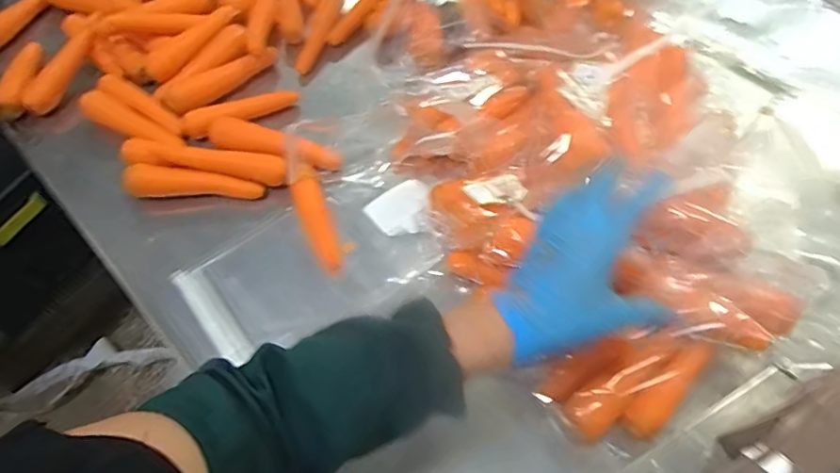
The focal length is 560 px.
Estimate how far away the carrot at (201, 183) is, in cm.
74.7
